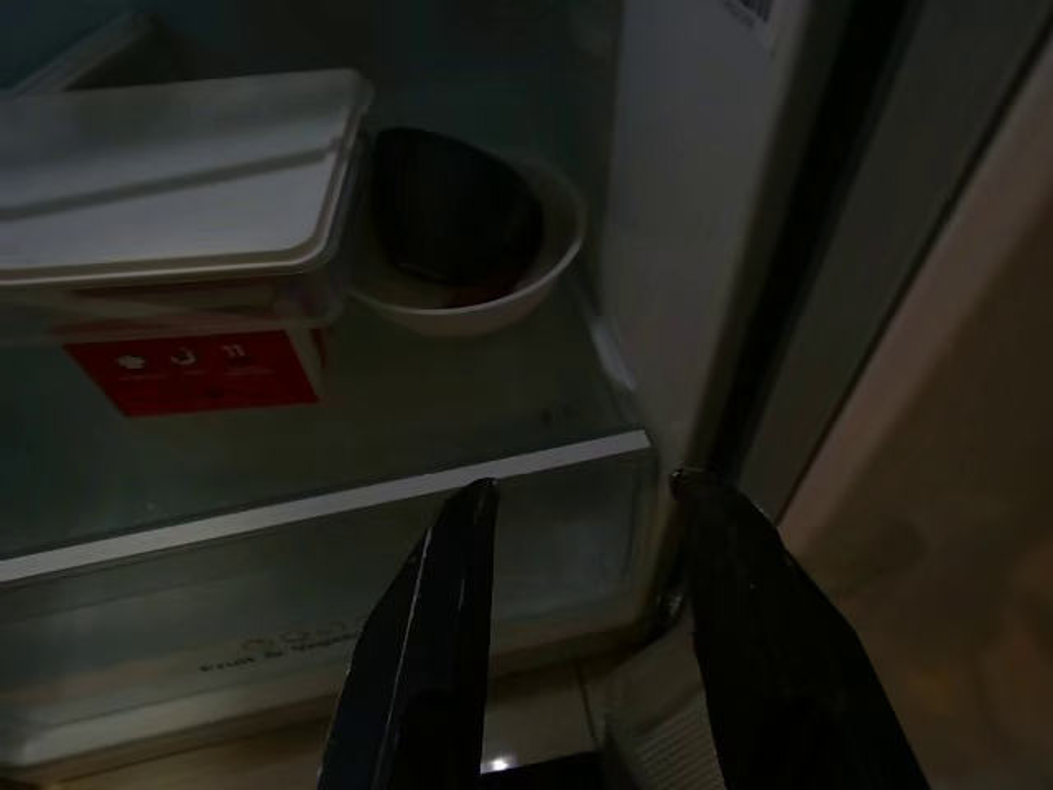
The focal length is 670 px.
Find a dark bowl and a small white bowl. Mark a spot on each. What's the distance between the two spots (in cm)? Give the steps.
Dark bowl: at (458, 218), depth ≈ 36.9 cm
Small white bowl: at (407, 300), depth ≈ 35.8 cm
Gap across the image ≈ 5.4 cm
Depth gap = 36.9 - 35.8 = 1.1 cm
Straight-line distance = sqrt(gap across the image^2 + depth gap^2) = sqrt(5.4^2 + 1.1^2) = 5.5 cm
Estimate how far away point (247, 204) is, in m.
0.278
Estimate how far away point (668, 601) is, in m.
0.470
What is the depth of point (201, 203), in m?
0.280
